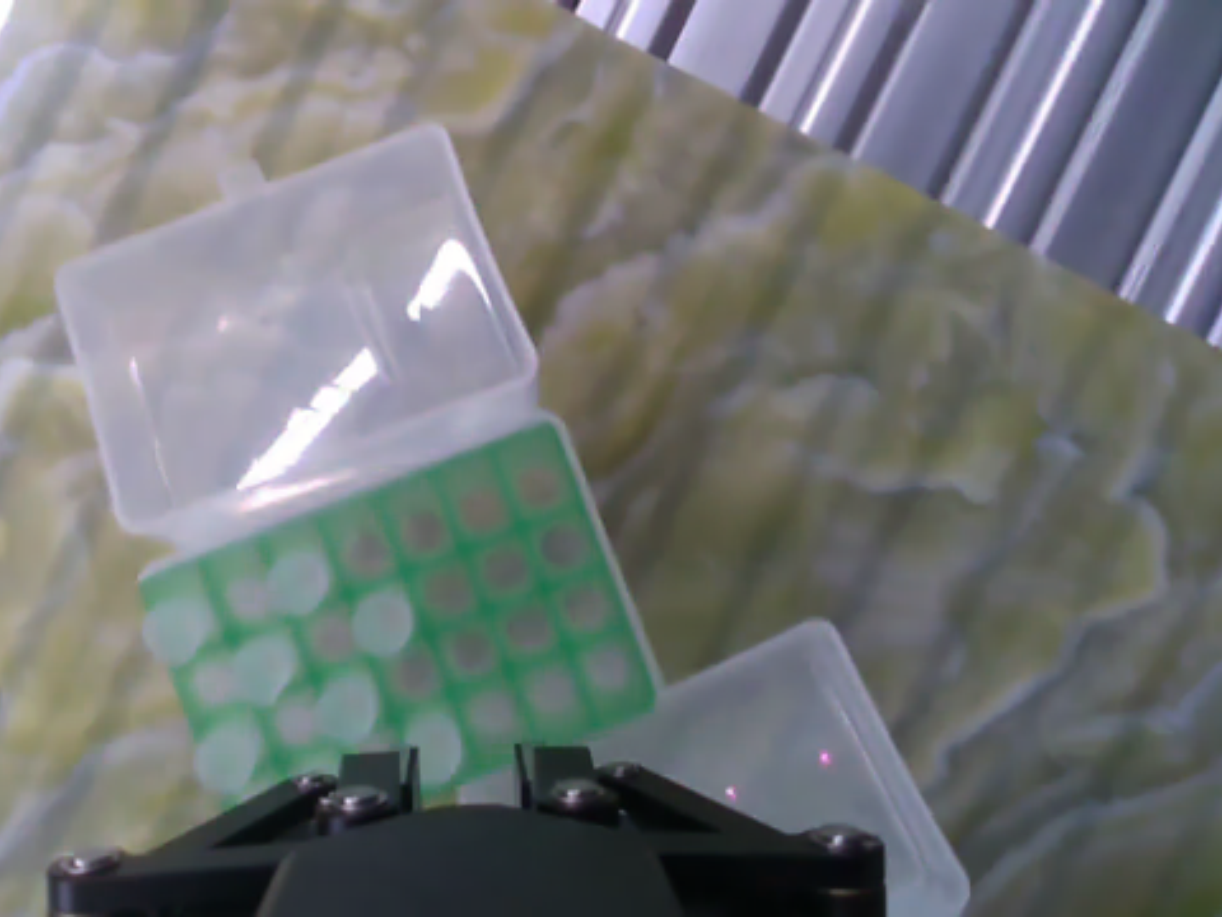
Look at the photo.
Operator: how wide the grid located at (411, 622) is? A rough figure will do.
Robot: 0.08 metres
Operator: Actual length of the grid located at (411, 622), please. A rough figure will do.
Robot: 0.12 metres
Operator: Give me the depth of the grid located at (411, 622). A rough figure will do.
Robot: 0.30 metres
